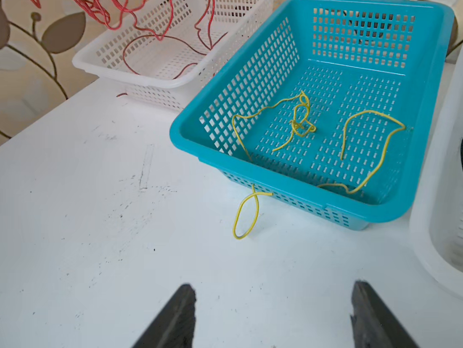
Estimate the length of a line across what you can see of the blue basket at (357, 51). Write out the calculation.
Physical size ≈ 25.9 cm
Opposite edges: (215, 76), (430, 124)
Size in the image = √((430 − 215)² + (124 − 76)²) = 220 px
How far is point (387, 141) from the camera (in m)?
0.354
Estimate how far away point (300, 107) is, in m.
0.464
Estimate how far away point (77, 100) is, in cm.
59.2
